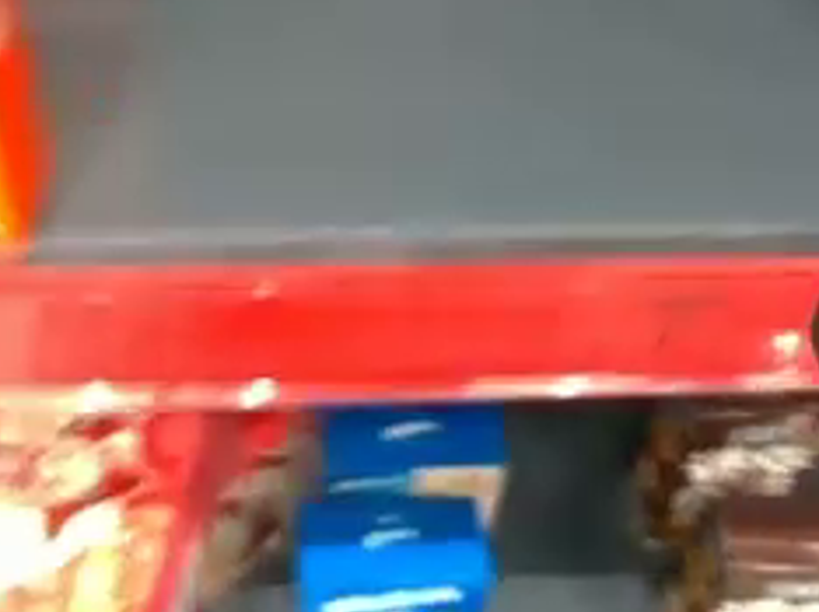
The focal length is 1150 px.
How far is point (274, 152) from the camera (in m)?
0.340
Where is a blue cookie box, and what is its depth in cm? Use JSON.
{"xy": [393, 550], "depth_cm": 58.0}
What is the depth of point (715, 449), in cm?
63.0
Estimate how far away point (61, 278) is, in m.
0.309
